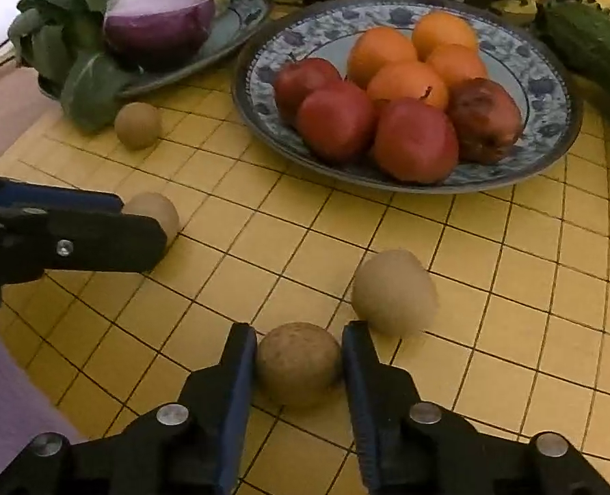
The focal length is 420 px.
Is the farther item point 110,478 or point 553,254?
point 553,254

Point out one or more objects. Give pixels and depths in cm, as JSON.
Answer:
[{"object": "oranges", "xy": [410, 55], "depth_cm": 16.8}, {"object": "red fruits", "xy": [383, 130], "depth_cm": 13.8}]

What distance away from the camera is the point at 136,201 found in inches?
6.03

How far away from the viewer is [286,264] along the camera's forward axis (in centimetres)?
15.4

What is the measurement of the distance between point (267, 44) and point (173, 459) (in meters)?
0.21

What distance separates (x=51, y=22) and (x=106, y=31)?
4.1cm

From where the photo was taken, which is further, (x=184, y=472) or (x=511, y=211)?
(x=511, y=211)

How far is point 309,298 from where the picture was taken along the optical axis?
0.474 feet

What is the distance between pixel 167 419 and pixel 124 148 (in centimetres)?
16.8

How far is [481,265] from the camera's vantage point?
0.14m

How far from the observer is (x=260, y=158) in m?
0.19

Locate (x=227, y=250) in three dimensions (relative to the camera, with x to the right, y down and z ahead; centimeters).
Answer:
(-3.0, 0.1, 15.9)

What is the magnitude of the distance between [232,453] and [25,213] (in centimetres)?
7.9

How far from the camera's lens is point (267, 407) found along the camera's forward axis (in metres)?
0.12

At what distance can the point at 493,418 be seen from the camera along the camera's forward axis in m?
0.11

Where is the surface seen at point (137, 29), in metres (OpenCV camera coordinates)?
(-0.089, -0.114, 0.187)

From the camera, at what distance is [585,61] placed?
16.6 centimetres

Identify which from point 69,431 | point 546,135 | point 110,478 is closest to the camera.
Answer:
point 110,478
